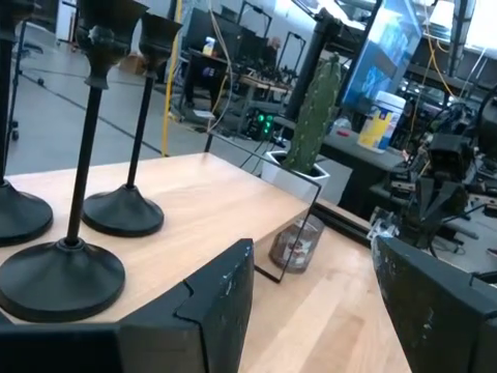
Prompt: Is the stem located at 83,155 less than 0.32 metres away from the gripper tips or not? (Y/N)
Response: Y

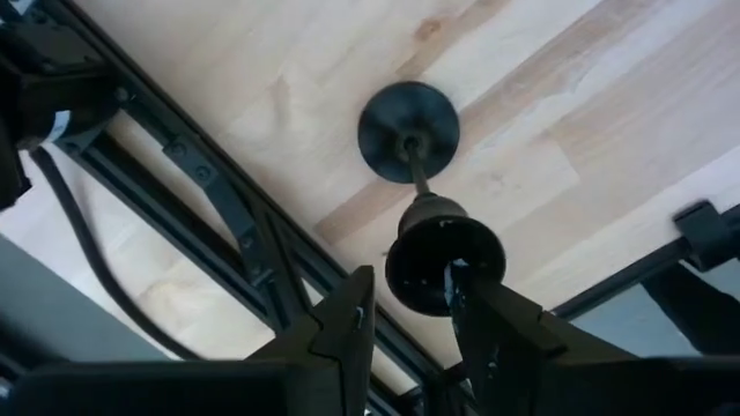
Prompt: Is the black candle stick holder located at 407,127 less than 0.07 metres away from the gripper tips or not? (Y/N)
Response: N

